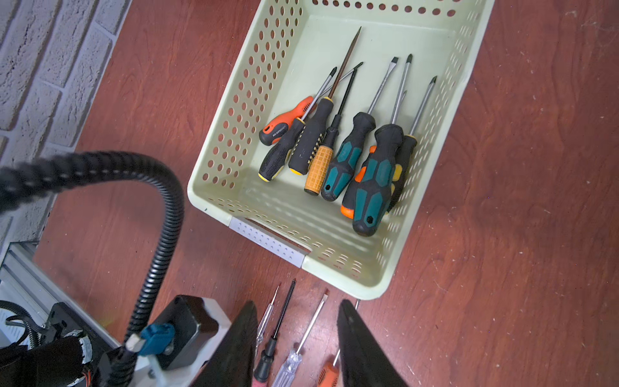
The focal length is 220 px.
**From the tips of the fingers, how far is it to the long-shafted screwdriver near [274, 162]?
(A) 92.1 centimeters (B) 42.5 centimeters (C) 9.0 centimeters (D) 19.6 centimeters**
D

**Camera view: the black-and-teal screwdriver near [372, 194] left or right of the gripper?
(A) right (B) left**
A

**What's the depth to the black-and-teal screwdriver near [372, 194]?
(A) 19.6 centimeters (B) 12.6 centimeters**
A

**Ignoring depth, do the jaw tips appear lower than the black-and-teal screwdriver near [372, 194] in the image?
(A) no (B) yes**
B

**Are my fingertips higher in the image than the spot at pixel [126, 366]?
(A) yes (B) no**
A

